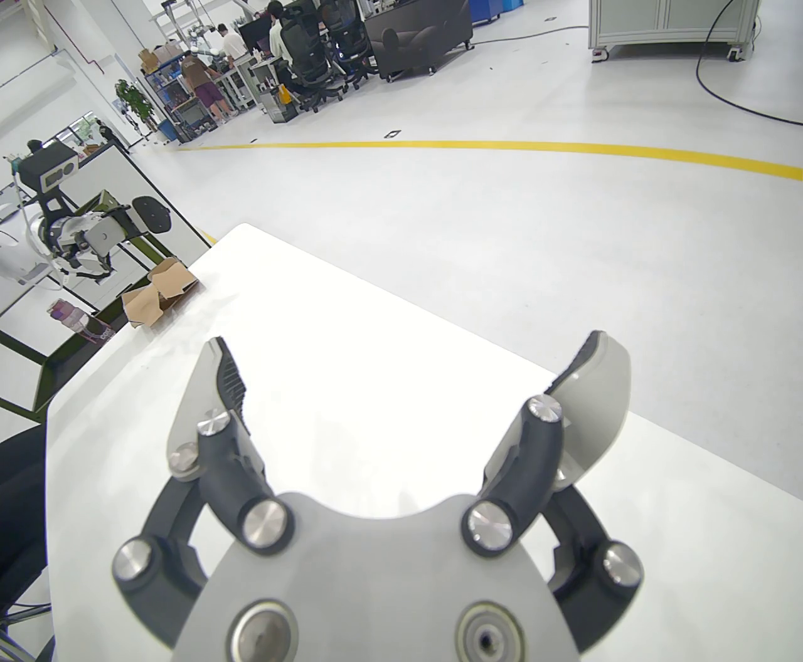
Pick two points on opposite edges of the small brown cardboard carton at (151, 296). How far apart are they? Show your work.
Real span: about 14.8 cm
Edges: (128, 318), (184, 266)
Span in pixels = sqrt((184 - 128)^2 + (318 - 266)^2) = 76 px
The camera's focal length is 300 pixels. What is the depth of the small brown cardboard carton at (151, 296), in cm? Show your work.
Depth = focal length * real span / span in pixels = 300 * 14.8 / 76 = 58.4 cm
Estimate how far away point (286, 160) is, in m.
2.430
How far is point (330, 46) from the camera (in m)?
2.235
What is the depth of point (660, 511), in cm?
18.5
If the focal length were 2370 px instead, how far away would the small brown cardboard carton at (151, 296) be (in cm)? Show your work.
Depth = focal length * real span / span in pixels = 2370 * 14.8 / 76 = 461.5 cm
